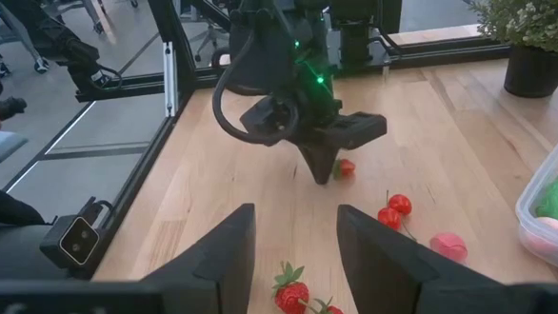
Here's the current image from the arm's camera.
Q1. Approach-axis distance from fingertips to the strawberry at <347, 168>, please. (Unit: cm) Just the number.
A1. 29.2

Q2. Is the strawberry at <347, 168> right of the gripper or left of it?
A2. right

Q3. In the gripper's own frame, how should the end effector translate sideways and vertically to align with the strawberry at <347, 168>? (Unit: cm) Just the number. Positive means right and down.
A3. 9.2, 8.8

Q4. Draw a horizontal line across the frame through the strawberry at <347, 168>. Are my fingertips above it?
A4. no

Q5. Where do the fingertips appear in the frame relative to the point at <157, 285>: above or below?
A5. above

